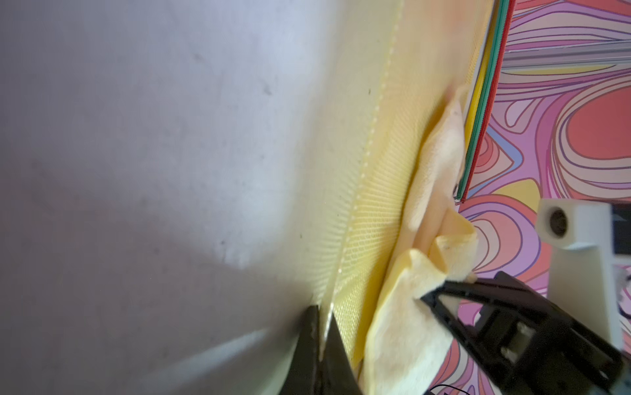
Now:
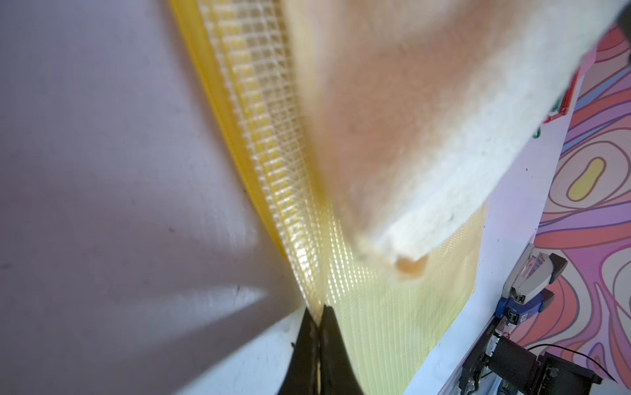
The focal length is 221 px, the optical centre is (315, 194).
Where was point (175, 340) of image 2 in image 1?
[284, 327]
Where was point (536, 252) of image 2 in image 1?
hidden
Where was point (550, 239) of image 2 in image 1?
hidden
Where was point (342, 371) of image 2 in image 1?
on the gripper
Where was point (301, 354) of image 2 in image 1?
on the gripper
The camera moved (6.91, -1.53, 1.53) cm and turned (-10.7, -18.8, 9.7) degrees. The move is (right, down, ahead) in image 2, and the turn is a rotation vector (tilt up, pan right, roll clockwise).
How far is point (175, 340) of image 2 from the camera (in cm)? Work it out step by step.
In image 1: (284, 327)
Lens distortion: small, but non-square pixels can throw off triangulation
Depth ≈ 7.2 cm
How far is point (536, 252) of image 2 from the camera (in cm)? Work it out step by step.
In image 1: hidden, so can't triangulate
Depth ≈ 47.3 cm
